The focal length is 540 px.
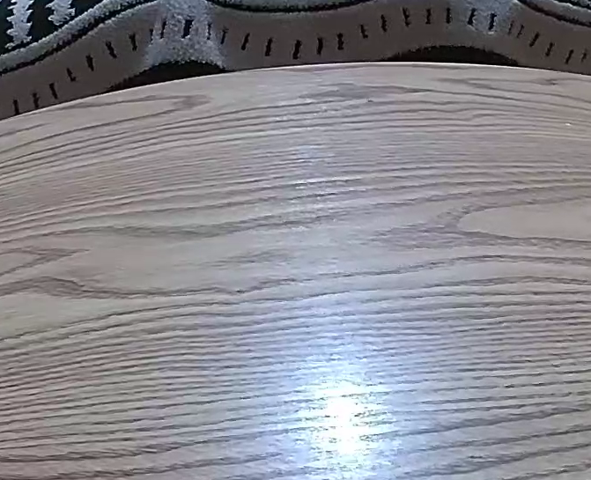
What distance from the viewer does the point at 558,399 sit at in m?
0.16

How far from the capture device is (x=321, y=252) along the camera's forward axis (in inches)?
8.90

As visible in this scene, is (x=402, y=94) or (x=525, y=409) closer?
(x=525, y=409)

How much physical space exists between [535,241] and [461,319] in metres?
0.06

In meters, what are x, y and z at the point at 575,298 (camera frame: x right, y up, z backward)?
(0.113, -0.019, -0.200)

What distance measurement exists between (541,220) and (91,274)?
0.673 feet

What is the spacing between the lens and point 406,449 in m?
0.15

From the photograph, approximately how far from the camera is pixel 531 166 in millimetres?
277

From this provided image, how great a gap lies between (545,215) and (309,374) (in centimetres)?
14.4

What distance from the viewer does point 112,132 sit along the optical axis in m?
0.33

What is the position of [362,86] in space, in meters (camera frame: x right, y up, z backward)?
(0.043, 0.105, -0.356)

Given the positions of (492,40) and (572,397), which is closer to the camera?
(572,397)

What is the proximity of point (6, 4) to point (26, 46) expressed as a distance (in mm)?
100

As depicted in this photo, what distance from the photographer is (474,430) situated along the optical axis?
157 millimetres

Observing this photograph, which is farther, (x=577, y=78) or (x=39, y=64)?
(x=39, y=64)

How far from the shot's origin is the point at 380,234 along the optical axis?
23.3cm

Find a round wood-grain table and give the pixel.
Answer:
(314, 233)

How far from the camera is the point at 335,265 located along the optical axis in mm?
219
